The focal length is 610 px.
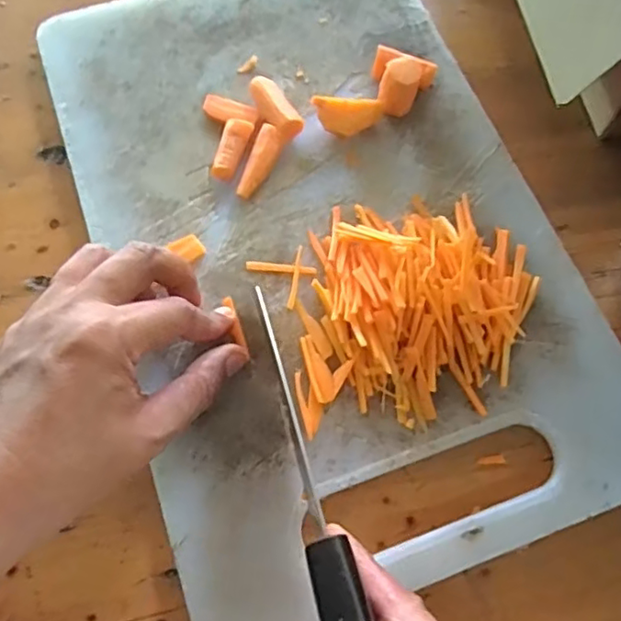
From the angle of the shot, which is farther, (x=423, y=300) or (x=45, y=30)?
(x=45, y=30)

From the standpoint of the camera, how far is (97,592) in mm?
289

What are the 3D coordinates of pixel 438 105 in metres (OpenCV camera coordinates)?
(0.081, -0.130, 0.386)

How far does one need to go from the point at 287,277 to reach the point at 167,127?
127 millimetres

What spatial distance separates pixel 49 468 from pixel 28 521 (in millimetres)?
21

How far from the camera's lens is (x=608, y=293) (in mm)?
346

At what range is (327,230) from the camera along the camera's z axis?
34.9 cm

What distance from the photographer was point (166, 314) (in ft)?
0.899

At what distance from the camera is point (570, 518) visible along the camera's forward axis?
29.2 cm

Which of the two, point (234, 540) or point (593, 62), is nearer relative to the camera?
point (234, 540)

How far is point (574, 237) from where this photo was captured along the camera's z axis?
1.199 ft

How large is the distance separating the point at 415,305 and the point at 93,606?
212 millimetres

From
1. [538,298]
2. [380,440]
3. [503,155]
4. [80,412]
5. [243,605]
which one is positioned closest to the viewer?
[80,412]

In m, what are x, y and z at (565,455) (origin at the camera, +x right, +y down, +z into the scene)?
(0.126, 0.072, 0.303)

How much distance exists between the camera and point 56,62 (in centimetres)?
39.3

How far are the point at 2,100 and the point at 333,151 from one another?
0.717 ft

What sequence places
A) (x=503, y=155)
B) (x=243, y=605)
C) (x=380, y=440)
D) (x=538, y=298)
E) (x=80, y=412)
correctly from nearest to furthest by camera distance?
(x=80, y=412) < (x=243, y=605) < (x=380, y=440) < (x=538, y=298) < (x=503, y=155)

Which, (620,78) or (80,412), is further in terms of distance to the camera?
(620,78)

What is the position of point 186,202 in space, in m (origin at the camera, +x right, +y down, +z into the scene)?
(-0.073, -0.063, 0.357)

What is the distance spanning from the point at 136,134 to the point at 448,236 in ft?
0.650

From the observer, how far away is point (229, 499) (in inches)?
11.61

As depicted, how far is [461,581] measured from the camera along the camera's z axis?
29.1 cm

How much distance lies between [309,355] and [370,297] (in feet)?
0.145
